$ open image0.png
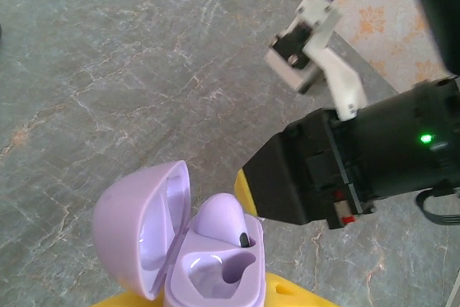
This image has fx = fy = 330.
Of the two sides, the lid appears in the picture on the left.
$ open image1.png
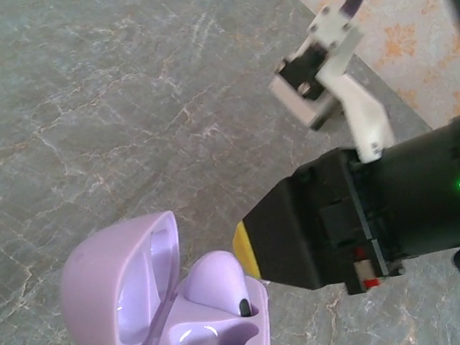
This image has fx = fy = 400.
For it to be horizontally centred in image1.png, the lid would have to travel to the right.
